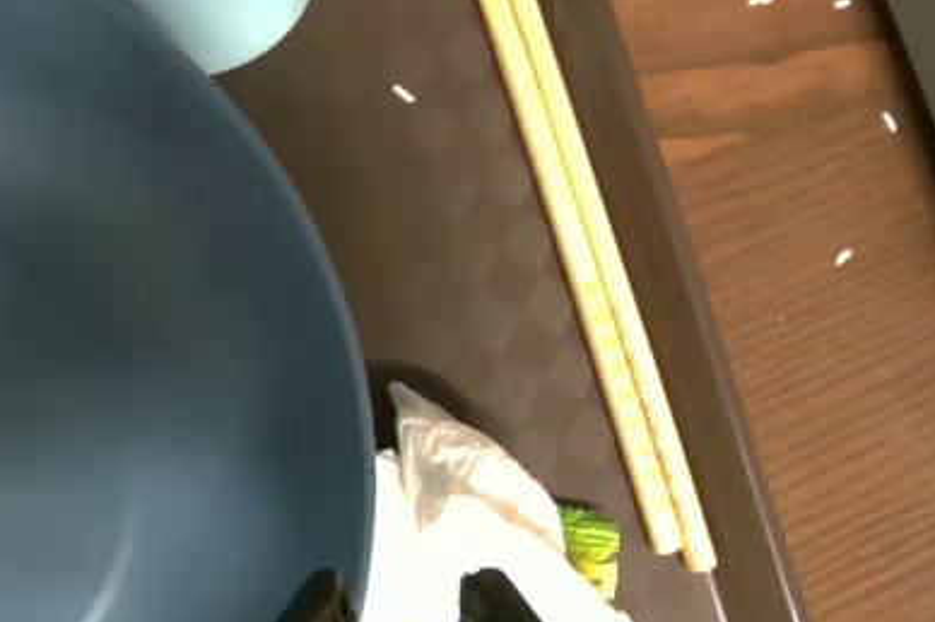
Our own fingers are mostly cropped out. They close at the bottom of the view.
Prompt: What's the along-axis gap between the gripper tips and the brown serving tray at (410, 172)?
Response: 12.2 centimetres

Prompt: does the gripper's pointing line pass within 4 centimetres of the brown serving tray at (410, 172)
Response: yes

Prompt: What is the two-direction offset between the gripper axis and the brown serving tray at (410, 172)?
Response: right 0.1 centimetres / up 2.2 centimetres

